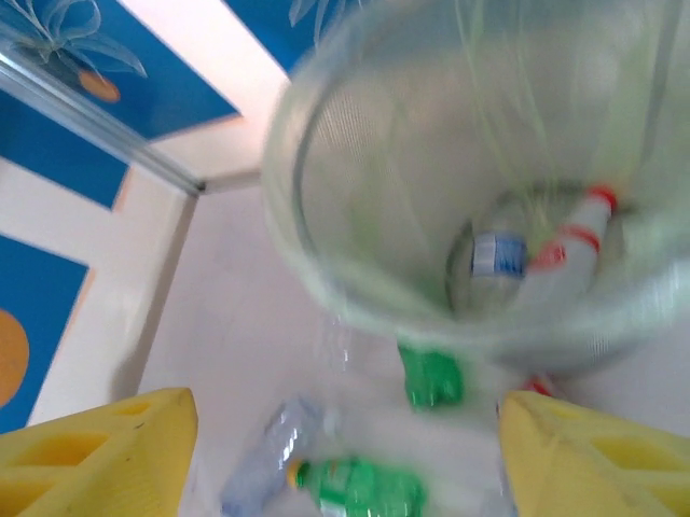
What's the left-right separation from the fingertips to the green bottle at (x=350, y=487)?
0.2in to the right or so.

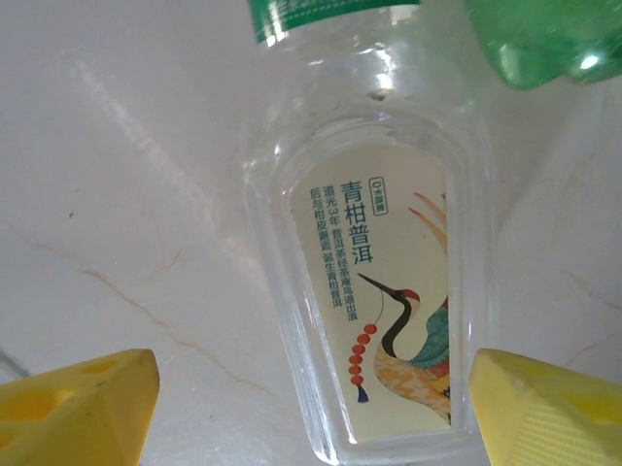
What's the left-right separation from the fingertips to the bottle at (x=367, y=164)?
0.4in to the right or so.

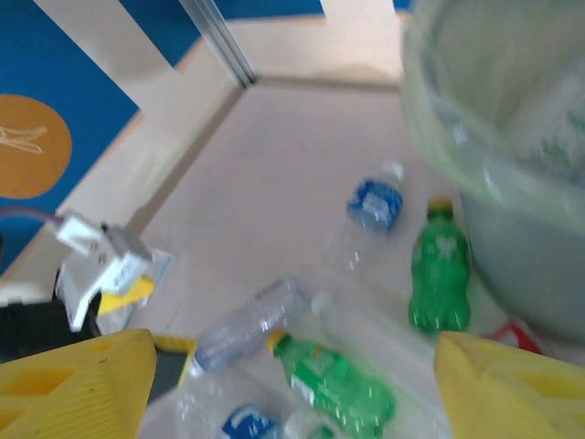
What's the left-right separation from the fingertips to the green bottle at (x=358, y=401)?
2.5in to the right or so.

